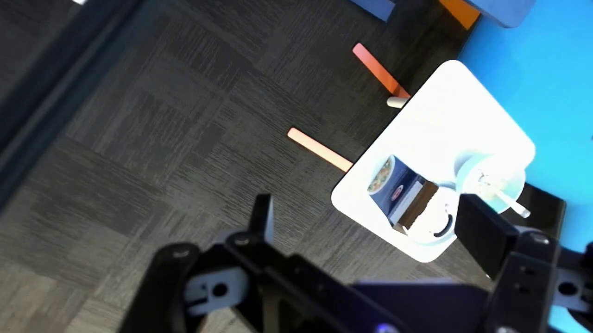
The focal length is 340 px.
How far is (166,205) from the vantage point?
1.38m

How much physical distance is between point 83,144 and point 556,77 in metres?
1.55

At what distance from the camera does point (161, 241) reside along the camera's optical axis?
142.8 cm

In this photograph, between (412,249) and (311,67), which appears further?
(311,67)

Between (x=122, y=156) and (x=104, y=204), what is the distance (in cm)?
21.7

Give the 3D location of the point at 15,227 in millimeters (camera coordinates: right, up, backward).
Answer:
(-1086, -231, -1305)

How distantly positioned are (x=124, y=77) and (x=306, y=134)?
27.12 inches

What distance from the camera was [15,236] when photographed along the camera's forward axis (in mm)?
1318

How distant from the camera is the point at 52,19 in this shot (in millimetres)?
1093

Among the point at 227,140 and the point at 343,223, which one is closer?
the point at 227,140

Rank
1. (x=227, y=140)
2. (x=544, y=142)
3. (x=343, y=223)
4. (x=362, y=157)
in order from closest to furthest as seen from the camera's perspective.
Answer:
(x=362, y=157) → (x=544, y=142) → (x=227, y=140) → (x=343, y=223)

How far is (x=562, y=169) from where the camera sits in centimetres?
108.6

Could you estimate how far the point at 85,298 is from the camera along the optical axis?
4.796 feet

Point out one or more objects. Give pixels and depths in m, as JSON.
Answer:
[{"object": "spoon", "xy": [513, 204], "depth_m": 0.790}]

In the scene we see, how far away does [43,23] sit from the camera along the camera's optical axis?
1.09m

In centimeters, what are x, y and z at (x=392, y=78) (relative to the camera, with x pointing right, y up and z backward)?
(36.8, 34.9, -134.1)

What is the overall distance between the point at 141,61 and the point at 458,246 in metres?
1.61

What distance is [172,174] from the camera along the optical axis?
133.7cm
